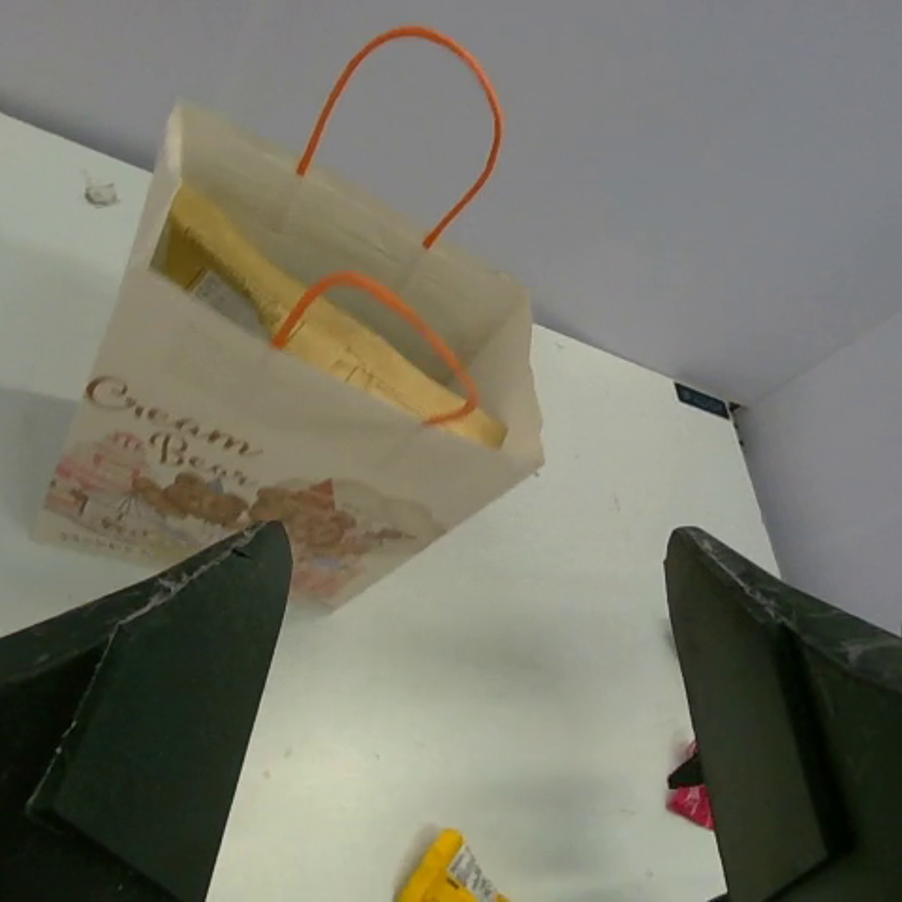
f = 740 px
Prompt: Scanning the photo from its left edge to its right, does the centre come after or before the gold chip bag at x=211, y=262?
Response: after

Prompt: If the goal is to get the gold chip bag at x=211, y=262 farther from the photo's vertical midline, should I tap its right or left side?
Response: right

